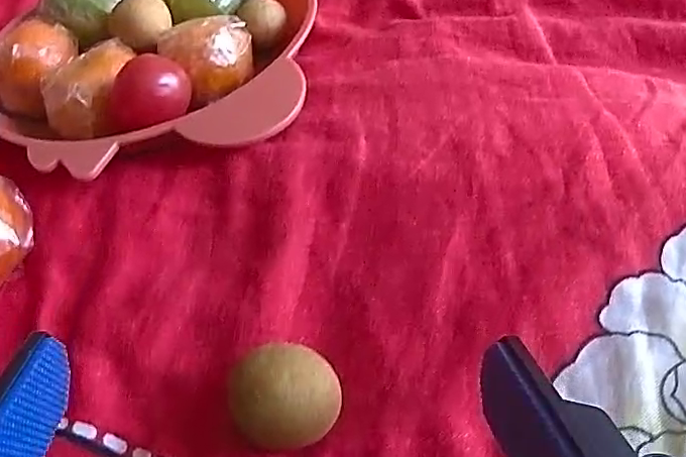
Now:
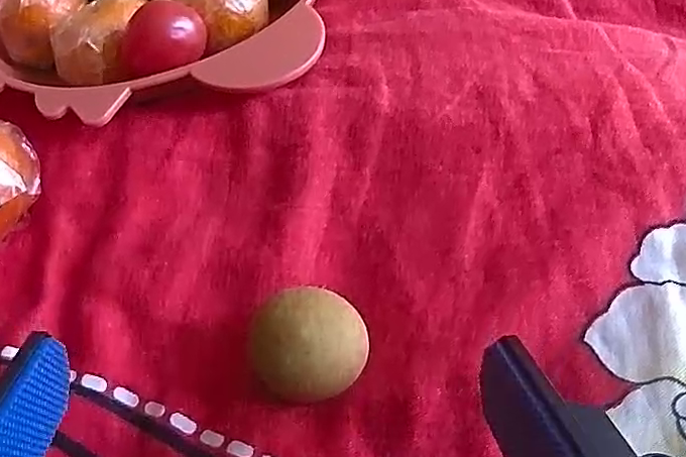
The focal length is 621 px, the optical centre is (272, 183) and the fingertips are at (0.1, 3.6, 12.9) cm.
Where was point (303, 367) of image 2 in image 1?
[278, 419]
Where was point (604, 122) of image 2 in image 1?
[577, 174]
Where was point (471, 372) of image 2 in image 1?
[440, 422]
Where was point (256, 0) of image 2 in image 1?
[240, 53]
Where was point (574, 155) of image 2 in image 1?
[546, 208]
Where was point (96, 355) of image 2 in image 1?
[86, 402]
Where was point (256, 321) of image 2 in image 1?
[235, 374]
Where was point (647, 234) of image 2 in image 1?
[616, 285]
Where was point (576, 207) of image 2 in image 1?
[546, 260]
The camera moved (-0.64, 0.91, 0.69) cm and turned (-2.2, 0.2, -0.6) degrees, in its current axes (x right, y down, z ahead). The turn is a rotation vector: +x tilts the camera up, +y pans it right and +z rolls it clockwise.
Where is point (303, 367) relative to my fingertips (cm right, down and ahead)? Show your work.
In image 1: (278, 419)
Lens distortion: small
With the camera's turn undone = (278, 419) rotated by (2.2, -0.2, 0.6) degrees = (273, 392)
Disparity in x = 273 - 303 = -30 px
Pixels from centre = 273 - 272 = 1 px
Depth = (focal length · move right - pixels from centre · move ahead) / disparity = (621 · (-0.64) - 1 · 0.69) / (-30) = (-397.44 - 0.69) / (-30) = -398.13 / (-30) = 13.3 cm
Right of the camera ≈ 0.7 cm
Down from the camera ≈ 4.1 cm
From the fingertips = (right, down, depth) - fingertips = (0.7, 4.1, 13.3) - (0.1, 3.6, 12.9) = (0.6, 0.5, 0.4) cm
If I closed now, would that point be between the fingertips? yes
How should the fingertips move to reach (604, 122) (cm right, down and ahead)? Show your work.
In image 1: (577, 174)
Lens distortion: too large to triangulate
Depth by eye ≈ 15.7 cm
Right of the camera ≈ 9.4 cm
Down from the camera ≈ -1.7 cm
From the fingertips = (right, down, depth) - fingertips = (9.4, -1.7, 15.7) - (0.1, 3.6, 12.9) = (9.3, -5.3, 2.8) cm
If I closed now, would that point be between the fingertips? no
